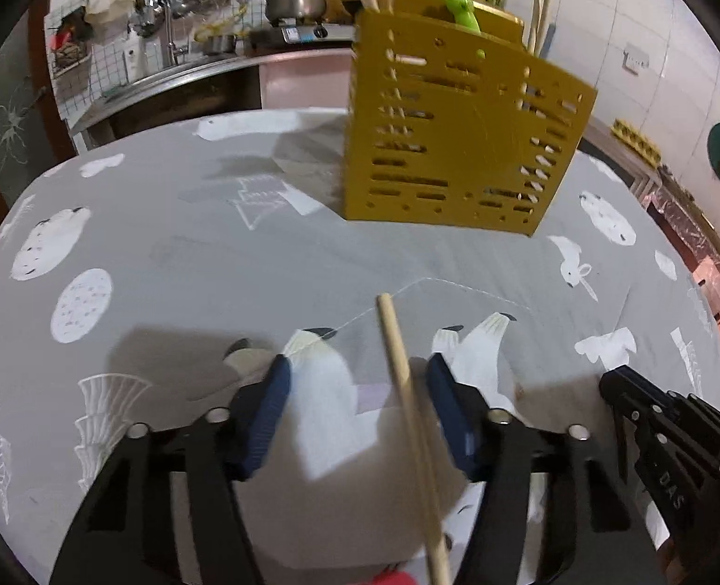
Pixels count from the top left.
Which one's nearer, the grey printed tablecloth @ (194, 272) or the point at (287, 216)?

the grey printed tablecloth @ (194, 272)

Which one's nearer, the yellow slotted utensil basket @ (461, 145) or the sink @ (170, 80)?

the yellow slotted utensil basket

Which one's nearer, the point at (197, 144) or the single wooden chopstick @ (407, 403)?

the single wooden chopstick @ (407, 403)

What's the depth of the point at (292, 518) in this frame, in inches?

approximately 3.3 inches

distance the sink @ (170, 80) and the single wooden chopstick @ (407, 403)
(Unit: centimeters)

approximately 91.9 centimeters

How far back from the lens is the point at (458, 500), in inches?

approximately 3.6 inches

